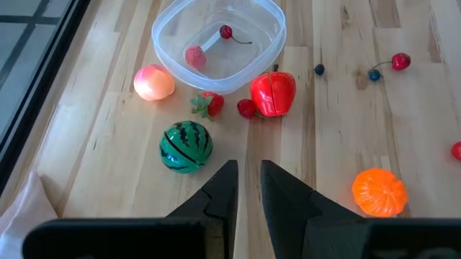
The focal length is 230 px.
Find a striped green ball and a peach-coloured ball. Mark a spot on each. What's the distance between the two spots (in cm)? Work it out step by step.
Striped green ball: pixel (186, 146), depth ~ 25.0 cm
Peach-coloured ball: pixel (153, 82), depth ~ 31.0 cm
Gap in the image plane ~ 9.8 cm
Depth gap = 31.0 - 25.0 = 6.0 cm
Distance = sqrt(gap in the image plane**2 + depth gap**2) = sqrt(9.8**2 + 6.0**2) = 11.5 cm
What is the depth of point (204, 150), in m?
0.263
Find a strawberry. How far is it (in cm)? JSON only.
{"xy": [209, 106], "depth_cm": 30.5}
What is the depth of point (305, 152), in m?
0.294
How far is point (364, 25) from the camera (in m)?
0.362
